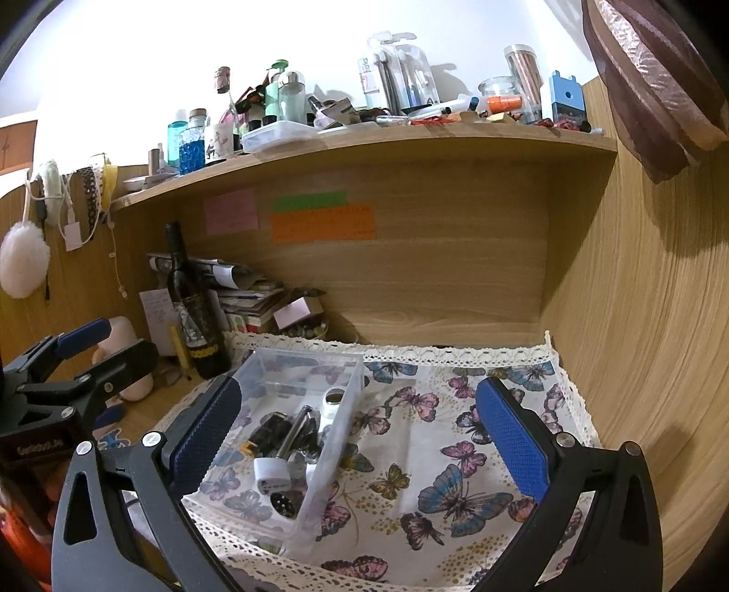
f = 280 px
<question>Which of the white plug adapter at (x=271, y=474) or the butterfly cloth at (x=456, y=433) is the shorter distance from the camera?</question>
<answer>The white plug adapter</answer>
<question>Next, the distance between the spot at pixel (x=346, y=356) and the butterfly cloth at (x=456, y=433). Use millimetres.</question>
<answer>Around 176 millimeters</answer>
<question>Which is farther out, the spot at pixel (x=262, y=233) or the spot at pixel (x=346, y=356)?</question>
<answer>The spot at pixel (x=262, y=233)</answer>
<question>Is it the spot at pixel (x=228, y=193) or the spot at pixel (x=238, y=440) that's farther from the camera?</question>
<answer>The spot at pixel (x=228, y=193)</answer>
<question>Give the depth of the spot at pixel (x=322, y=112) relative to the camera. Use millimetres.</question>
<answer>Around 219 millimeters</answer>
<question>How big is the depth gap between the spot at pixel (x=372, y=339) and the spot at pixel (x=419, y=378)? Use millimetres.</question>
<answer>Around 138 millimeters</answer>
